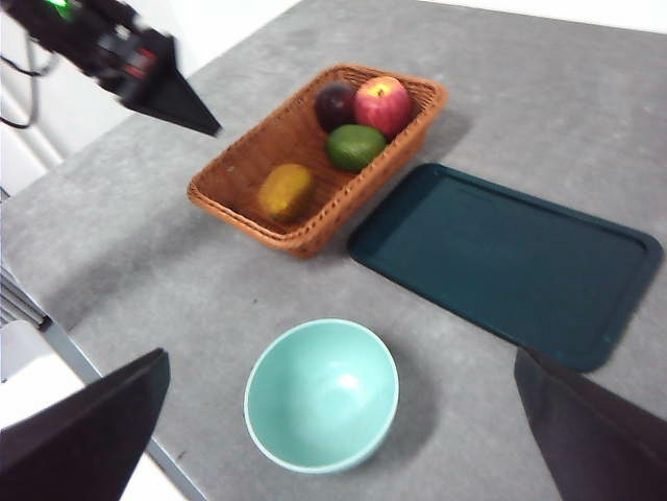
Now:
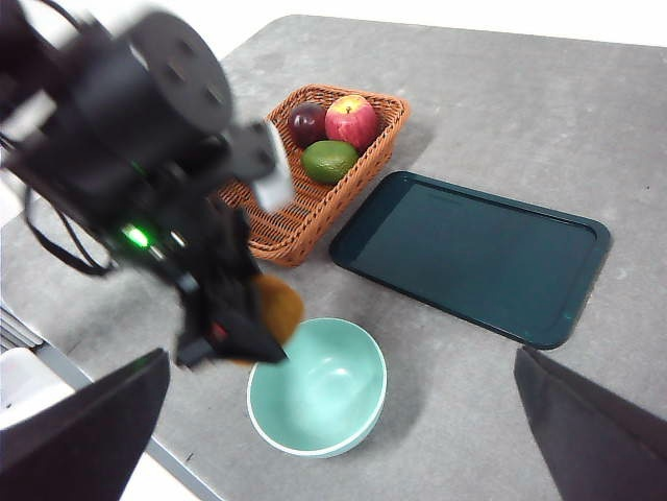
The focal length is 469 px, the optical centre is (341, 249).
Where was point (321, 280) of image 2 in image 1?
[336, 275]
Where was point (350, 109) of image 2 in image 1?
[382, 92]
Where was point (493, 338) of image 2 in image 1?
hidden
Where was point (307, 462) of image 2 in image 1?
[305, 476]
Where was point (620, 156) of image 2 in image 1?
out of view
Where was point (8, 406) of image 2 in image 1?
[4, 381]
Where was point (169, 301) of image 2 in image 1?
[175, 284]
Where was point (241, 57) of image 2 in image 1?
[273, 32]
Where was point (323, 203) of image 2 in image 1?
[344, 192]
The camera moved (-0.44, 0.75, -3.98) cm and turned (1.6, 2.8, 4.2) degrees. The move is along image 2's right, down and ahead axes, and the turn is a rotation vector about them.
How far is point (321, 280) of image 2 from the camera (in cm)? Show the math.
Match in image 1: (336, 275)
Lens distortion: small
Without the rotation = (336, 275) rotated by (-1.6, -2.8, -4.2) degrees = (315, 289)
Shift in y = 289 - 280 = 9 px, too small to triangulate
Estimated depth ≈ 53.3 cm
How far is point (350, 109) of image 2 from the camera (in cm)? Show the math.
Match in image 1: (382, 92)
Lens distortion: small
Without the rotation = (382, 92) rotated by (-1.6, -2.8, -4.2) degrees = (348, 105)
Shift in y = 105 - 109 = -4 px, too small to triangulate
Estimated depth ≈ 59.3 cm
